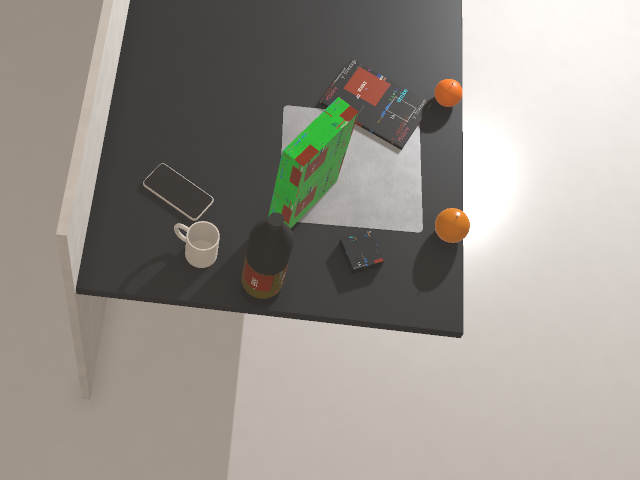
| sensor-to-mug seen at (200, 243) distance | 7.5ft. |
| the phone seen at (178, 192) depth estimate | 7.6ft. |
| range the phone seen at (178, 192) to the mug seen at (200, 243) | 0.4ft. |
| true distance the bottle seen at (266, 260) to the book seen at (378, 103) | 2.1ft. |
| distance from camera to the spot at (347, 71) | 8.4ft. |
